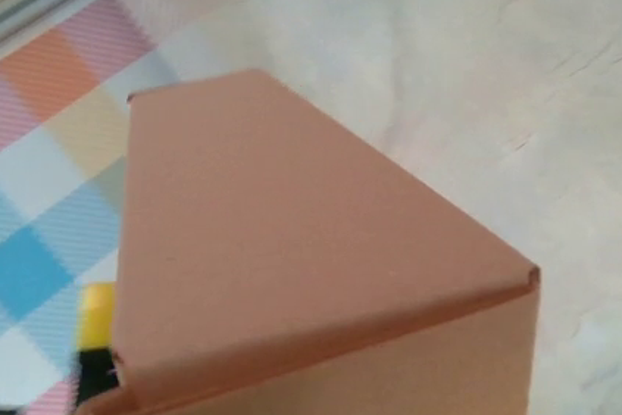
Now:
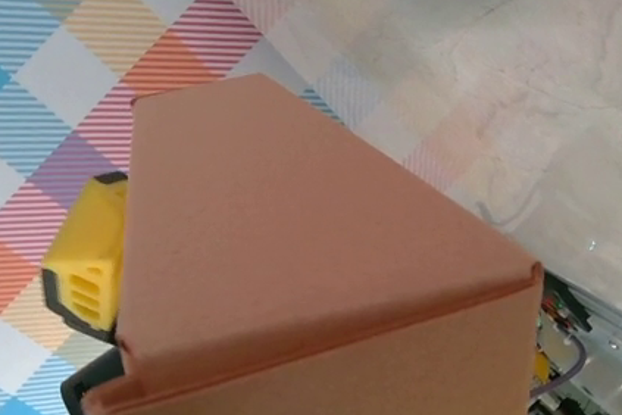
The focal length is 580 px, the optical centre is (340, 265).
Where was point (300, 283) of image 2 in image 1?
moved
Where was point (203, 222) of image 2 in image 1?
moved
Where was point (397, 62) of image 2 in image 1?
hidden
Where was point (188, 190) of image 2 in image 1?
moved
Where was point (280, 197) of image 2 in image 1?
moved
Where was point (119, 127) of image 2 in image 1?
hidden
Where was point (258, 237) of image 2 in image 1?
moved
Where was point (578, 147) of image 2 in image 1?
out of view
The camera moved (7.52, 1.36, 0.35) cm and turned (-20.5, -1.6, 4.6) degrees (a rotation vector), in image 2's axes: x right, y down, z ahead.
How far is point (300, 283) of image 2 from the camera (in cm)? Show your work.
In image 1: it moved, so can't triangulate
Depth by eye ~ 5.3 cm
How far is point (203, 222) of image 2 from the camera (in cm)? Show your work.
In image 1: it moved, so can't triangulate
Depth by eye ~ 6.6 cm
